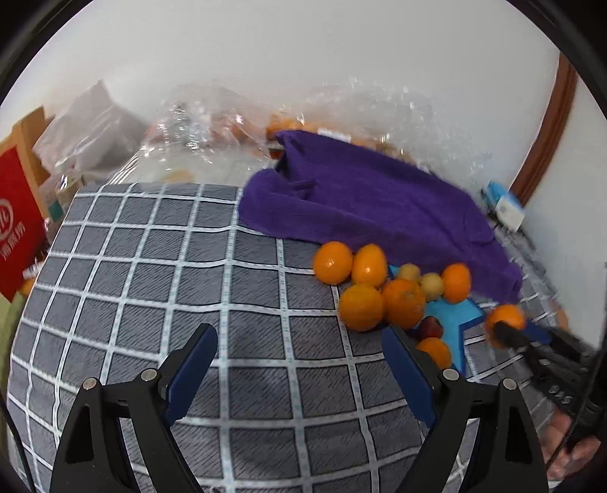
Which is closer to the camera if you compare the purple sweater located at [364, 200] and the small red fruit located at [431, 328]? small red fruit
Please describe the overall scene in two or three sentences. A surface covered with a grey cloth bearing a white grid pattern holds a group of orange and other small round fruits, some resting on a bright blue item, with a bunched purple cloth behind them. Clear plastic bags and a red and brown bag stand towards the back, against a pale wall. Dark gripper fingers with blue pads extend into the foreground, and another dark mechanical device is visible at the right.
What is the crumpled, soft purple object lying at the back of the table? A piece of purple fabric
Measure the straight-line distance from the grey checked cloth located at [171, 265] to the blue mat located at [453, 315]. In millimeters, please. 268
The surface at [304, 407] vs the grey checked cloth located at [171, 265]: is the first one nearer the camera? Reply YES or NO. YES.
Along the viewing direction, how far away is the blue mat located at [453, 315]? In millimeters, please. 196
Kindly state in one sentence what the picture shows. The picture shows a robotic gripper in front of a table on which assorted fruits lie beside a crumpled piece of fabric.
